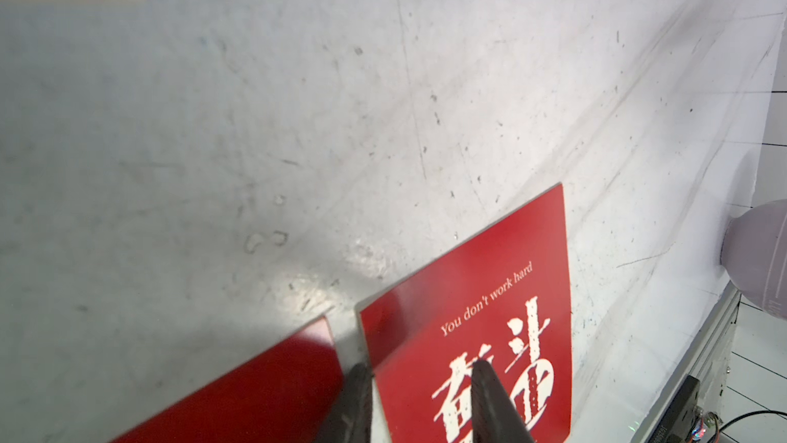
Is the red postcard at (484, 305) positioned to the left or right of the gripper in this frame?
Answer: right
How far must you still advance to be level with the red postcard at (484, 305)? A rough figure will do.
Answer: 3 cm
